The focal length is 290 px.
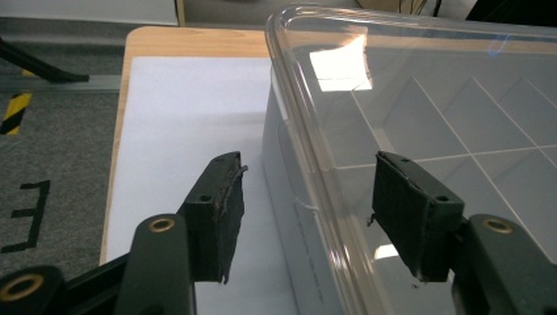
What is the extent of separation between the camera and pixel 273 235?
0.599 feet

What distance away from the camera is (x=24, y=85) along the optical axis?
98.4 centimetres

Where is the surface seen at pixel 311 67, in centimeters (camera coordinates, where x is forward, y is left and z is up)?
(17.8, -2.0, 5.6)

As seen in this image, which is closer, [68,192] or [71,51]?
[68,192]

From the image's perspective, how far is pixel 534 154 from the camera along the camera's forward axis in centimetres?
19.6

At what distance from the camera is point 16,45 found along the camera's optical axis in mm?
1088

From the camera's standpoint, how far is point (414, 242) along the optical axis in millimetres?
77

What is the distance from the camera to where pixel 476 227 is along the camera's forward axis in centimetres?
6.5

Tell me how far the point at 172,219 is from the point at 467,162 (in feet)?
0.59

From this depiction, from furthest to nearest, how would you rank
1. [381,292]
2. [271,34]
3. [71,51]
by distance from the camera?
[71,51], [271,34], [381,292]

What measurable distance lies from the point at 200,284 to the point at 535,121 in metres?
0.29

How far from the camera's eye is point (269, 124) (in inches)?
7.04

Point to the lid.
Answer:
(426, 99)

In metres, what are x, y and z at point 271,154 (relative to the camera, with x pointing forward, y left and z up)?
(0.185, 0.005, 0.002)

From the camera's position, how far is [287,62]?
0.437 feet

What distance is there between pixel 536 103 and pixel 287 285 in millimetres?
259

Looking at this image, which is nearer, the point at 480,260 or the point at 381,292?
the point at 480,260

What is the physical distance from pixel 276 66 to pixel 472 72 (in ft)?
0.61
